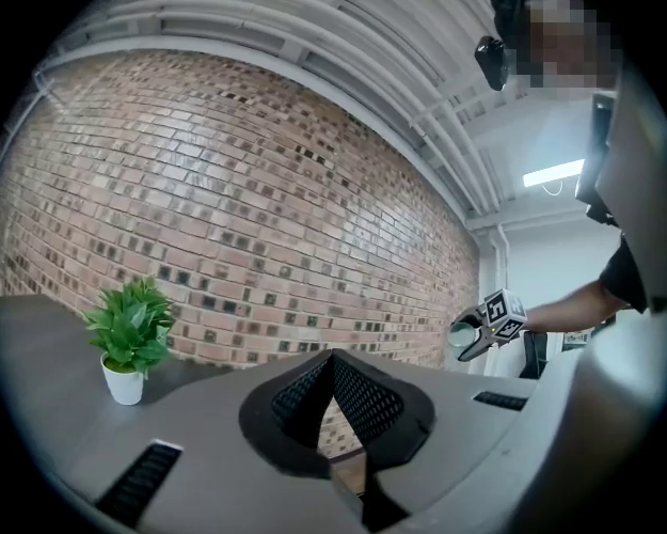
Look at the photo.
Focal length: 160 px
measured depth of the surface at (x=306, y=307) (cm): 66.8
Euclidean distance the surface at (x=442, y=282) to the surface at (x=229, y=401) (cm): 165.3
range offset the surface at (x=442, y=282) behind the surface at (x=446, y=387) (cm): 127.6
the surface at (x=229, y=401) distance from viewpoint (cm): 4.4
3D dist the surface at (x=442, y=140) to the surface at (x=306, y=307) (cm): 165.8
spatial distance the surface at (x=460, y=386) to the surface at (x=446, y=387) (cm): 0.6
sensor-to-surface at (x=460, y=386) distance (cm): 4.3
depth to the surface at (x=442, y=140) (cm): 99.8
